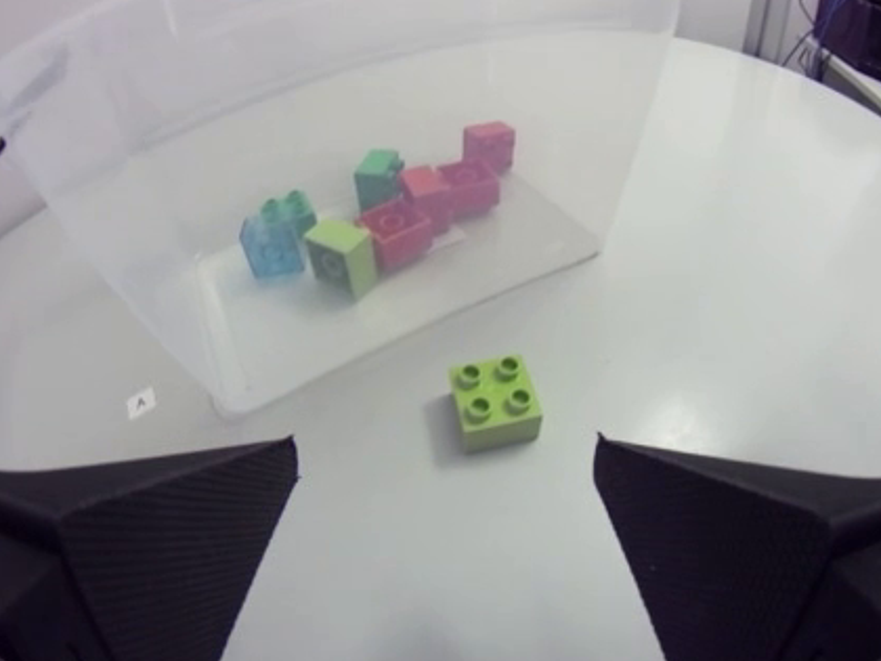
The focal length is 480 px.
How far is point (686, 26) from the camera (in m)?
0.792
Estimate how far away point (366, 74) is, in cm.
12.4
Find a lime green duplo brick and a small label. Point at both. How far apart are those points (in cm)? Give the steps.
Lime green duplo brick: at (498, 408), depth: about 18.4 cm
Small label: at (143, 401), depth: about 21.6 cm
Difference in the image plane: about 18.2 cm
Depth difference = 21.6 - 18.4 = 3.2 cm
Total distance = sqrt(difference in the image plane^2 + depth difference^2) = sqrt(18.2^2 + 3.2^2) = 18.5 cm
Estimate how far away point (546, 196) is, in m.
0.207
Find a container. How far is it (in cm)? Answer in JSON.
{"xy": [208, 99], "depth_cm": 10.4}
